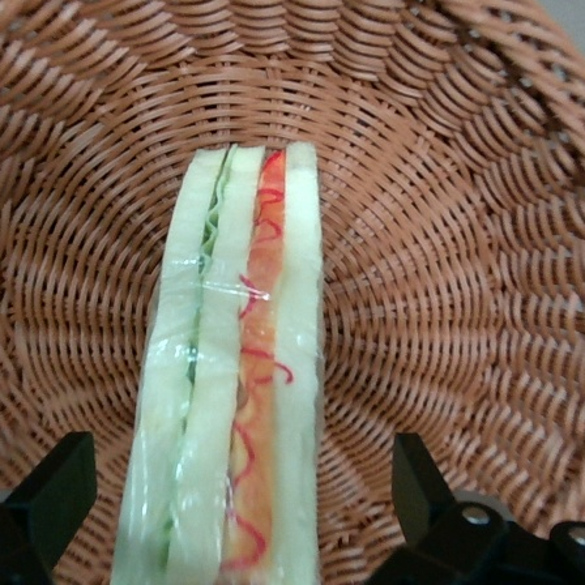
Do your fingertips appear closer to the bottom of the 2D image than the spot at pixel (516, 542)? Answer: No.
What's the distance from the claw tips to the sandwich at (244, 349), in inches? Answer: Close to 1.6 in.
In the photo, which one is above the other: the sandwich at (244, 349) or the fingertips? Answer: The sandwich at (244, 349) appears above the fingertips in the photo.
